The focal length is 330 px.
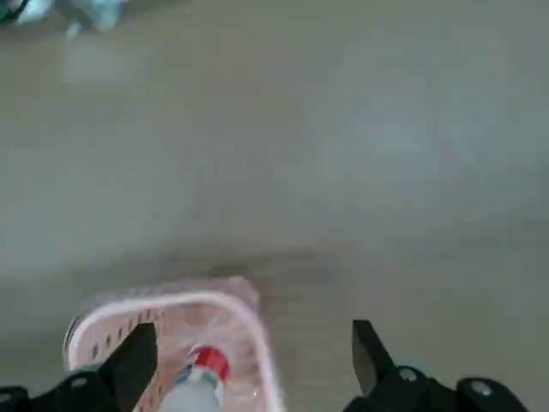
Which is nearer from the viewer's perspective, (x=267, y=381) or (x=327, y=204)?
(x=267, y=381)

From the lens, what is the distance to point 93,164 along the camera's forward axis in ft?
1.612

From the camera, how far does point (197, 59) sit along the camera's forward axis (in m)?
0.485

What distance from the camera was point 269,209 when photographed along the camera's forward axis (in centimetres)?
48.7

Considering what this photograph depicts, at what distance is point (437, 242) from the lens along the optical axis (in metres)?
0.481

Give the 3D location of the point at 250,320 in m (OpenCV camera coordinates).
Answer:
(-0.027, 0.122, 0.359)

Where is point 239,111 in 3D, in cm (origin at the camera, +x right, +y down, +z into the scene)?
(-5.2, -14.1, 48.5)

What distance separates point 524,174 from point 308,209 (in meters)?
0.316

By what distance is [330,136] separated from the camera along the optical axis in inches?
18.98

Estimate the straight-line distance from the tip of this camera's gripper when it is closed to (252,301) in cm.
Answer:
33.3

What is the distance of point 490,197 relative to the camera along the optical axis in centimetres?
47.8

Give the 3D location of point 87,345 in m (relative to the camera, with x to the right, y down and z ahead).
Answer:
(-0.205, 0.151, 0.360)

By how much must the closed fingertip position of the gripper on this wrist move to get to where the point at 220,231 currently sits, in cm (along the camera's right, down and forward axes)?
(-7.3, -2.0, 33.4)

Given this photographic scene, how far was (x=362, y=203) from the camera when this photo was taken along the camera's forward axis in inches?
19.02

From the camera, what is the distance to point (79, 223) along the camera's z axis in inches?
19.45

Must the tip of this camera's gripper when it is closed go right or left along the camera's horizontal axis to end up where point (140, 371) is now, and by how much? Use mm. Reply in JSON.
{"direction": "left", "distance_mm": 43}

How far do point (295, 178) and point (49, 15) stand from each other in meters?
0.437

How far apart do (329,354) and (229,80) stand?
430mm

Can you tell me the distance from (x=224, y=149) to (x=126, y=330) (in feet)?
0.922

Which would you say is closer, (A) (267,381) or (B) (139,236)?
(A) (267,381)

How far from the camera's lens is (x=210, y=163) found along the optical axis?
0.487 meters

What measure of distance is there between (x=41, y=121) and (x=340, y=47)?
45.6 cm

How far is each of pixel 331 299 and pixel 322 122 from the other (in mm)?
259

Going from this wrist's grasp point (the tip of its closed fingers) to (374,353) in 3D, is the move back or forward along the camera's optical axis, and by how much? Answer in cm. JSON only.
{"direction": "back", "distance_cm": 4.6}

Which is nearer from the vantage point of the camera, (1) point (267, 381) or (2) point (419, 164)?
(1) point (267, 381)
